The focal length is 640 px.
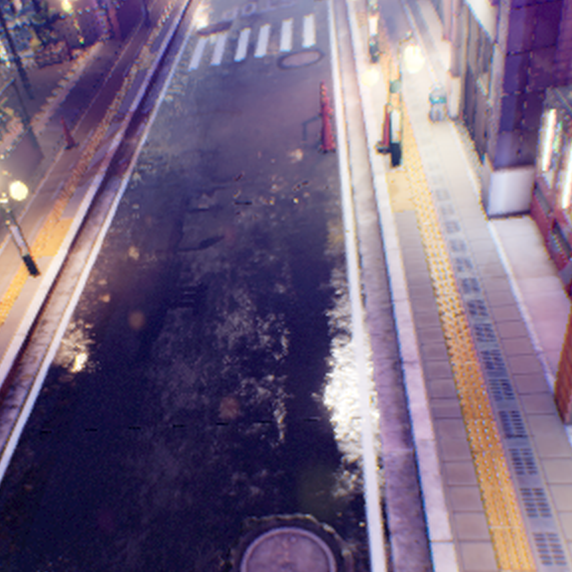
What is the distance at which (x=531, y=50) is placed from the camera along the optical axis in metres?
10.1

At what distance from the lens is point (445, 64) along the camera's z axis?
17424mm

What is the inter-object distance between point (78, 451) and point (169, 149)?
993cm

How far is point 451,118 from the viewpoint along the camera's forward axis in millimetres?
14720

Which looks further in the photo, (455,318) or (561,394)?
(455,318)

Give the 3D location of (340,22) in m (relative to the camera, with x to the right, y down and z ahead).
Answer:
(1.51, -8.41, 22.41)

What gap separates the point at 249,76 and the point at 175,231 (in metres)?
8.47

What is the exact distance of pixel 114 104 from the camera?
19508 millimetres

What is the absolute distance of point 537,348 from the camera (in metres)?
8.99

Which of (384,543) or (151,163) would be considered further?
(151,163)

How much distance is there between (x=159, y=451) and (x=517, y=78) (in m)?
7.41

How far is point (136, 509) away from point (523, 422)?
4.84m

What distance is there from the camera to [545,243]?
10.6 m

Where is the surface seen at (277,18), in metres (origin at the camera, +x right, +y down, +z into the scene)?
(-0.58, -9.40, 24.22)

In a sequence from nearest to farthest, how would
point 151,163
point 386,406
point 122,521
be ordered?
point 122,521 < point 386,406 < point 151,163

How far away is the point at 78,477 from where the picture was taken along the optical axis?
8.21m

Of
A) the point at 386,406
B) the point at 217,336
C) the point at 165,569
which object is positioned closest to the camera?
the point at 165,569

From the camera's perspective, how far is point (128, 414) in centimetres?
910

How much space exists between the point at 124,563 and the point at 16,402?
148 inches

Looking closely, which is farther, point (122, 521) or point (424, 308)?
point (424, 308)

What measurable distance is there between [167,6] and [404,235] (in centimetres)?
2097

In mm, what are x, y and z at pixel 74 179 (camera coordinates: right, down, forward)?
(-5351, -2631, 15605)

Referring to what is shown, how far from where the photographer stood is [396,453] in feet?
26.4
